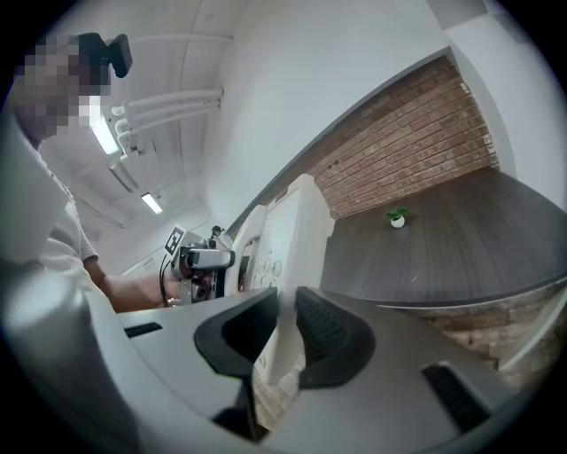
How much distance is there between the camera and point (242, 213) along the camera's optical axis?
243.1cm

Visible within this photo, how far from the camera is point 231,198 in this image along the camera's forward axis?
7.905 ft

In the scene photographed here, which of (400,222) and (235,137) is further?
(235,137)

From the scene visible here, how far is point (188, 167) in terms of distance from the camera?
2.544 m

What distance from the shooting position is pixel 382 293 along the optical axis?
31.3cm

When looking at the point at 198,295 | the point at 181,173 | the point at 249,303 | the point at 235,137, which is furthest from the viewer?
the point at 181,173

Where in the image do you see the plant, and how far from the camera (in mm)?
(398,216), 494 mm

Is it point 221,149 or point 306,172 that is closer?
point 306,172

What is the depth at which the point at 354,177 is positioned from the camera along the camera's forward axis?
0.935m

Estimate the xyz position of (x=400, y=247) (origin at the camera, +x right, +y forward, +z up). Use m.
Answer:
(0.429, 0.411, -0.100)

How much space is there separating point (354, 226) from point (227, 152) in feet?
6.393

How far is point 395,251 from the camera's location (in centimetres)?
41.3

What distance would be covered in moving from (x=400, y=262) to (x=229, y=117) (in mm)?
2097

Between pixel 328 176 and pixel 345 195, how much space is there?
22.1 centimetres

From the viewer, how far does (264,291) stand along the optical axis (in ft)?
0.310

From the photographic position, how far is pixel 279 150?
3.693 ft

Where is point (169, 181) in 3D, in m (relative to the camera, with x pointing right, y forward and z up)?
(-2.820, 2.487, 0.964)

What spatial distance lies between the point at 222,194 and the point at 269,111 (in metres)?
2.119
